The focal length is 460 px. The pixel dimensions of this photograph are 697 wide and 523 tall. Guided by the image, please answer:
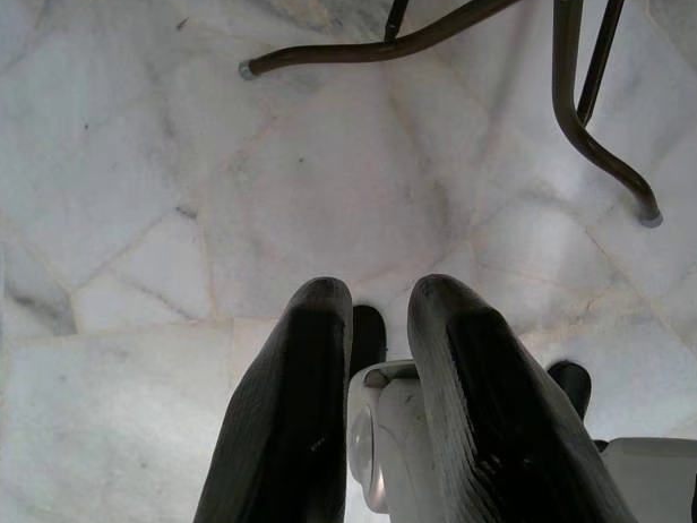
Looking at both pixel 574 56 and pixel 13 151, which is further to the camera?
pixel 13 151

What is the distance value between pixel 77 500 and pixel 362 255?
1.758 ft

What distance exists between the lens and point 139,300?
25.96 inches

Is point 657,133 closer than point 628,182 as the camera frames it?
No

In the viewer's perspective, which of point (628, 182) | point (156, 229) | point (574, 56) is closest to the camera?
point (574, 56)

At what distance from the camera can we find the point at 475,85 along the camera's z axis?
688 millimetres

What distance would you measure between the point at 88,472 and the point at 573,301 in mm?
743

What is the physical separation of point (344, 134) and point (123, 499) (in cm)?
61.5

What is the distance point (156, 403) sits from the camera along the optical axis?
0.654 m

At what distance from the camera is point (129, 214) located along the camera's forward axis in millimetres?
666

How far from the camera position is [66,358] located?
25.76 inches

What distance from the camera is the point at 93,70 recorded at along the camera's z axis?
2.229ft

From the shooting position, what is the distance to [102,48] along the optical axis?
0.682 meters

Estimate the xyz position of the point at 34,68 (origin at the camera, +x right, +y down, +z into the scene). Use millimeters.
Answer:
(-469, -288, 679)

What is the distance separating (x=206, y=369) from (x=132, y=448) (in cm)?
15.3

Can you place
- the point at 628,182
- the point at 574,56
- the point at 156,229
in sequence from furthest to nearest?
the point at 156,229, the point at 628,182, the point at 574,56

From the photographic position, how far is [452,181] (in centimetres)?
67.9

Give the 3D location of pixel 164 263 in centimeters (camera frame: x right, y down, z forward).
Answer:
(-26.6, 0.3, 66.2)

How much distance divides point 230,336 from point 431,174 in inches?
14.82

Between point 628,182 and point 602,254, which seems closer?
point 628,182

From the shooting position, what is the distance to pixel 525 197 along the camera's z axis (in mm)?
683

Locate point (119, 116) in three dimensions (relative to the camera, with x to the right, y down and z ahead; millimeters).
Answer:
(-339, -215, 674)
